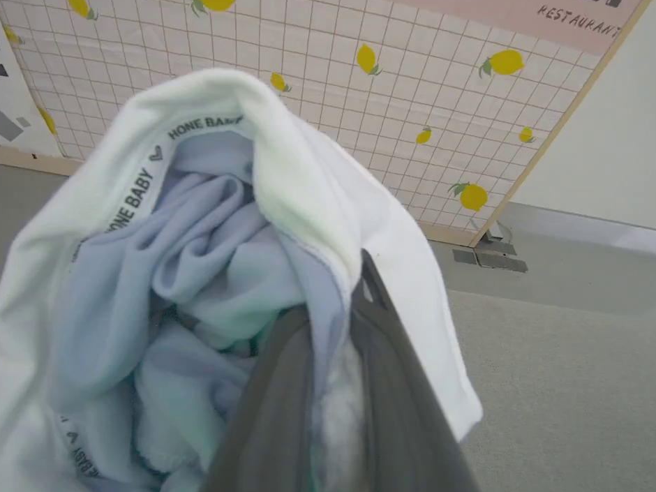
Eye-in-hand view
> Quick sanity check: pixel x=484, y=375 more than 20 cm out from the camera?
Yes
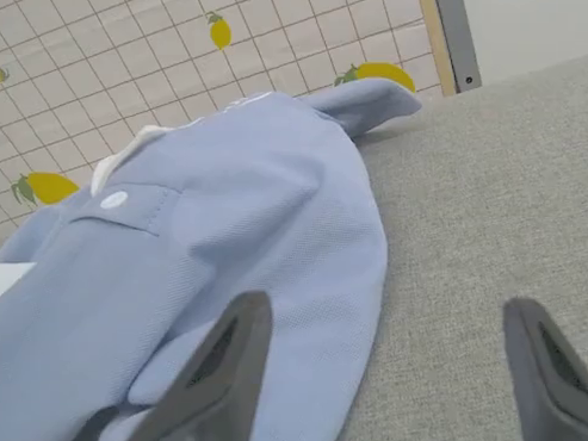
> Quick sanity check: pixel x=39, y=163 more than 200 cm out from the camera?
No
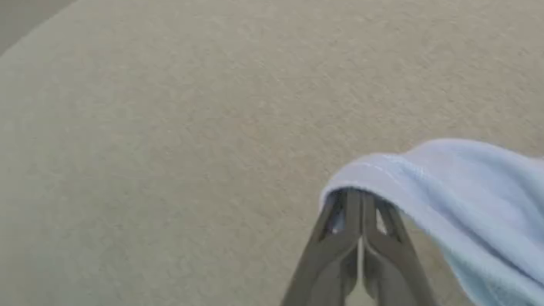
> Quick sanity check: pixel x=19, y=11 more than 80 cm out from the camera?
Yes
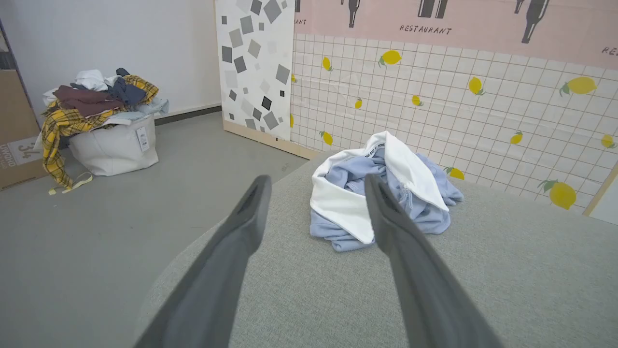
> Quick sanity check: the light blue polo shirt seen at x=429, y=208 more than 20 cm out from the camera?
Yes
